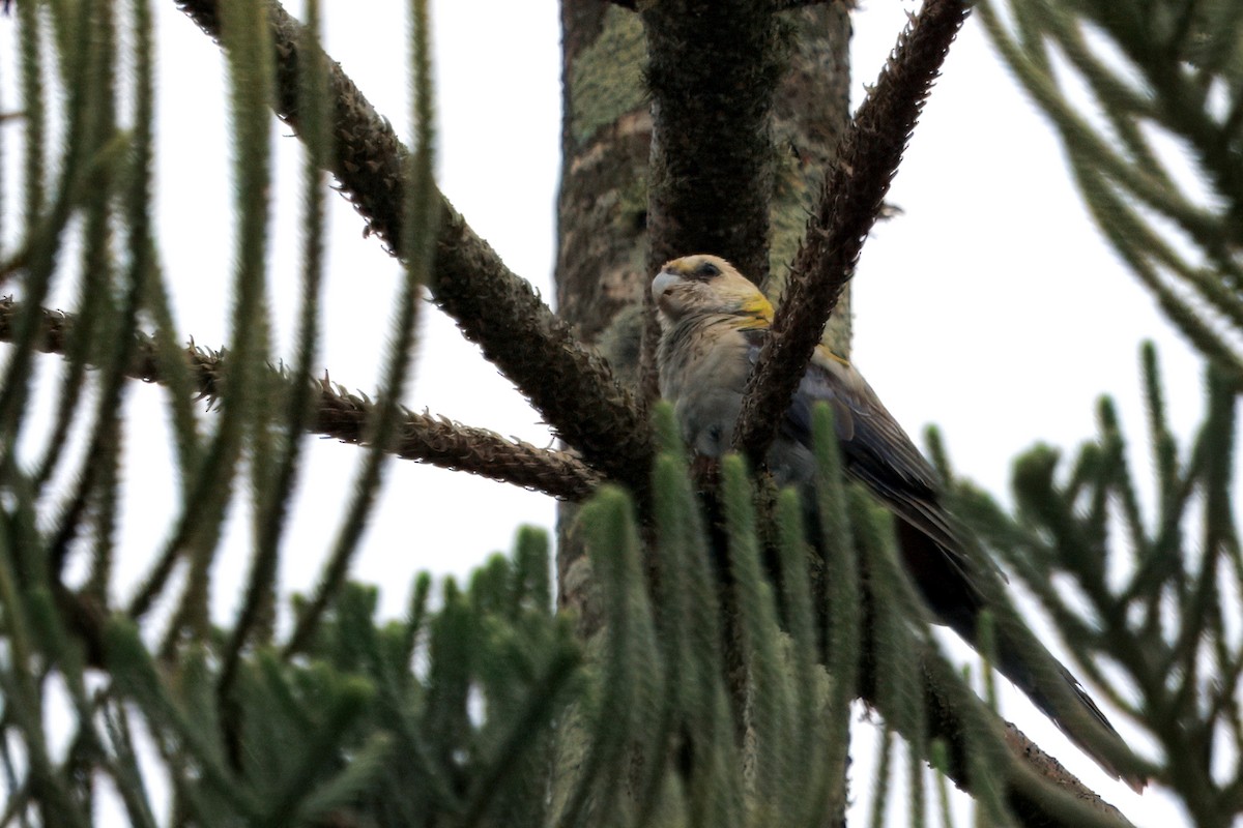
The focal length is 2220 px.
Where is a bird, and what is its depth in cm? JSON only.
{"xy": [868, 454], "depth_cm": 94.0}
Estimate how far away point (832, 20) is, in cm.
92.5
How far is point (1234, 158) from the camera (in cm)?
51.1
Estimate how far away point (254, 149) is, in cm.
46.4
